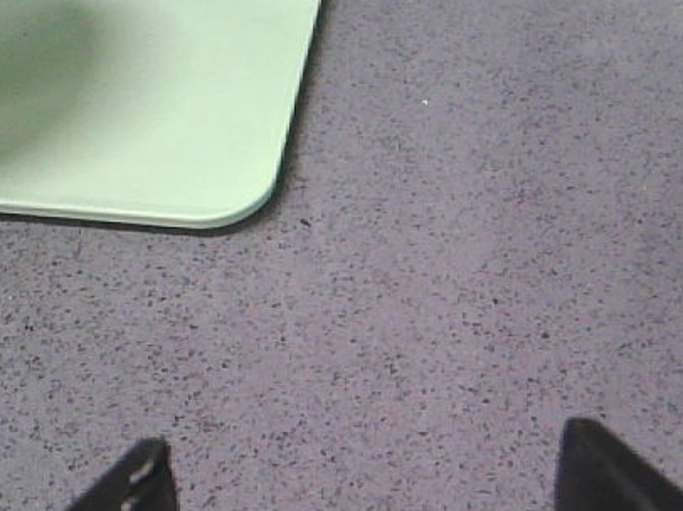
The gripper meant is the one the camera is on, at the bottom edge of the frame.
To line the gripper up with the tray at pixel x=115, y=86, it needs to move 14.2 centimeters left.
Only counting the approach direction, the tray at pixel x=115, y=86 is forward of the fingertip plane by 37.1 centimeters.
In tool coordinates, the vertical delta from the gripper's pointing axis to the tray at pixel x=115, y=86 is 0.1 centimeters up.
